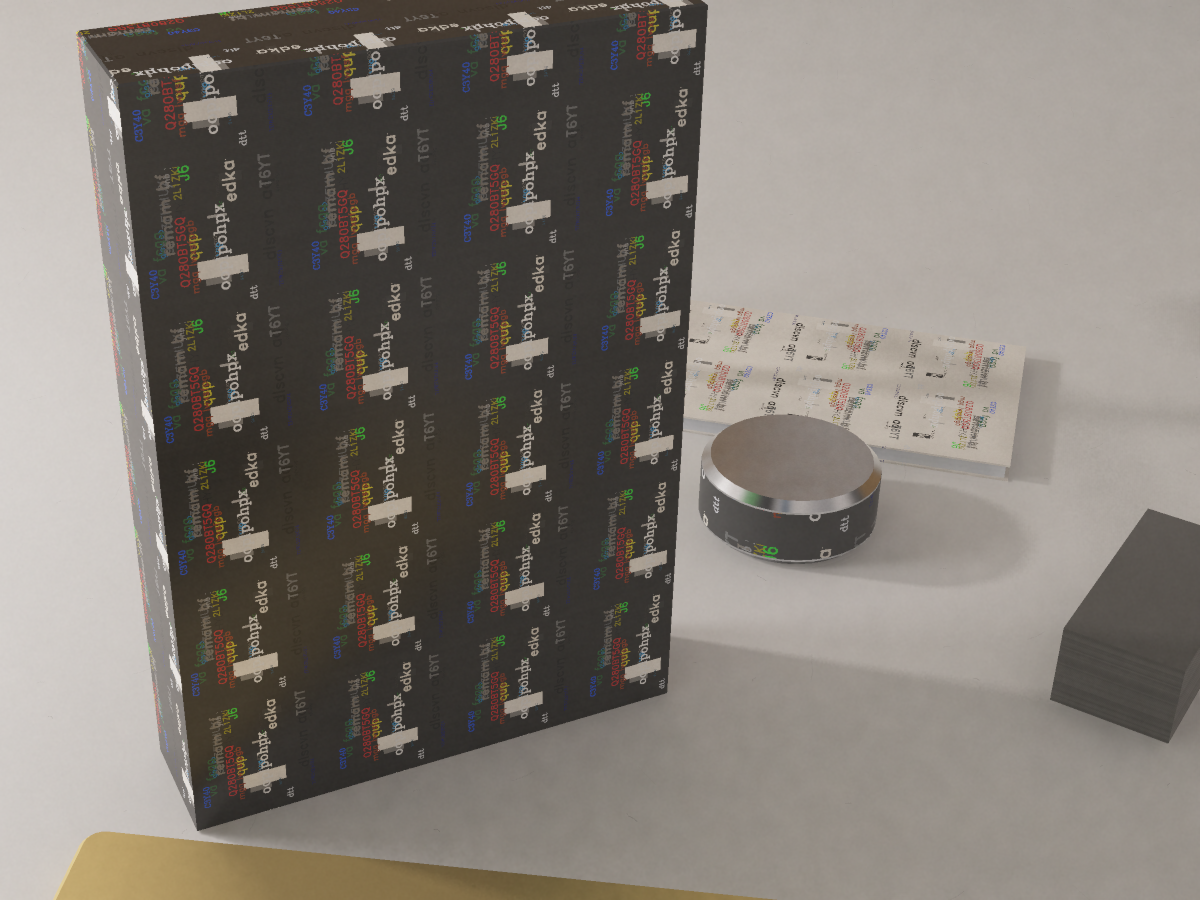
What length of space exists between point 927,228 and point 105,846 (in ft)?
2.281

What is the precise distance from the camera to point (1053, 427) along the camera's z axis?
39.96 inches

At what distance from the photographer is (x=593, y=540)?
75.7cm

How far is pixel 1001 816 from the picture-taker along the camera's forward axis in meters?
0.760

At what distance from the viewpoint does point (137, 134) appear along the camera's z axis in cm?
59.3

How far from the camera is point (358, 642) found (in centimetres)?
72.9

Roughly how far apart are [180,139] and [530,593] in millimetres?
241

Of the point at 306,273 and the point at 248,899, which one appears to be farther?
the point at 248,899

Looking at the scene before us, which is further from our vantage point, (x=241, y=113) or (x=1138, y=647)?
(x=1138, y=647)

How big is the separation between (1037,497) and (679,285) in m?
0.317

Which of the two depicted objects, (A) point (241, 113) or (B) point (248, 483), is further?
(B) point (248, 483)

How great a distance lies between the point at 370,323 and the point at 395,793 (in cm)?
20.3

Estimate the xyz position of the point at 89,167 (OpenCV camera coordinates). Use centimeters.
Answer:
(-33.1, -18.3, 126.1)

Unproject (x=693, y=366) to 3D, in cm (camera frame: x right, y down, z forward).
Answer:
(5.0, -4.5, 104.0)

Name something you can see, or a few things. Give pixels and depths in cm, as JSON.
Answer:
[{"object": "book", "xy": [858, 385], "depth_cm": 102.8}, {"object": "can", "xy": [789, 489], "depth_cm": 89.2}]

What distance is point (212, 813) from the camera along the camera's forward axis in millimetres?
738

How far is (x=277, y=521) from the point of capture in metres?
0.686

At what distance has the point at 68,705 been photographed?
0.801 m
